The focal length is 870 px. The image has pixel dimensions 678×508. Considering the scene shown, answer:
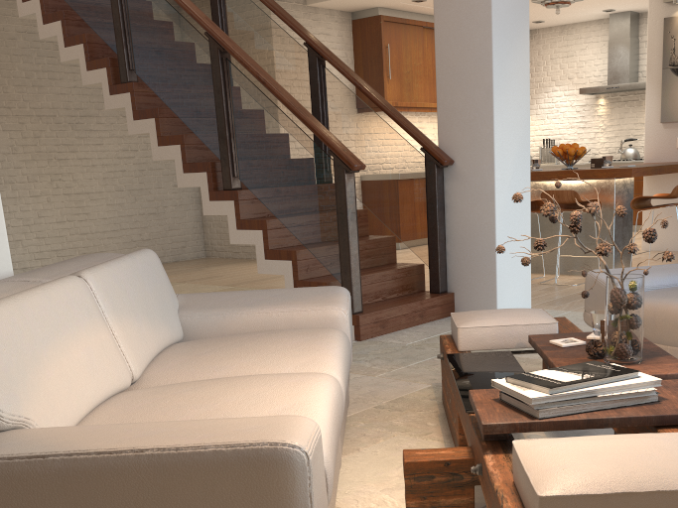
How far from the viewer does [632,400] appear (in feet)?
7.30

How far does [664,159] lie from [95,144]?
622cm

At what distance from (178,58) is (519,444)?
485 cm

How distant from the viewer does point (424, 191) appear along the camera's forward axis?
602 cm

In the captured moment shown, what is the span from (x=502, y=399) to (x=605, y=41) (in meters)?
11.0

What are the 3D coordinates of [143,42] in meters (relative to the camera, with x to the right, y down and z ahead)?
(-1.34, -1.43, 6.43)

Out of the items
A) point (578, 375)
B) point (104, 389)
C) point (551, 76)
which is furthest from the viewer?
point (551, 76)

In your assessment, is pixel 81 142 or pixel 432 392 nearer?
pixel 432 392

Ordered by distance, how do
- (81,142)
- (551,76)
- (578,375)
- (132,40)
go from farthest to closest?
(551,76) > (81,142) > (132,40) > (578,375)

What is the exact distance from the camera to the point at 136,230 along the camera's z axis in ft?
34.9

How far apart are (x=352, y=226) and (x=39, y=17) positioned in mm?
3410

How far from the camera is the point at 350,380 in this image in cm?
431

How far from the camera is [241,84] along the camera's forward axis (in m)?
5.81

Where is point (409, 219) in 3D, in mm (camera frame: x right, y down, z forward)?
(493, -231, 6136)

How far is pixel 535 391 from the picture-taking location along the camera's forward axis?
2.21 m

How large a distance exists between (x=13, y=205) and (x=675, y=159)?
6924 mm

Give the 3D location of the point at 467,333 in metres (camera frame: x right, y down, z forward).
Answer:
(0.51, 0.31, 3.41)

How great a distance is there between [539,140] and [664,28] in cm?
420

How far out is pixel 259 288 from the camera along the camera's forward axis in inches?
317

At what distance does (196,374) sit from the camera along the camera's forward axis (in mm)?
2885

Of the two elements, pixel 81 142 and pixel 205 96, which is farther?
pixel 81 142

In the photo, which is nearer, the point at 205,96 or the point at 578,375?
the point at 578,375

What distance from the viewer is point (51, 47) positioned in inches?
390
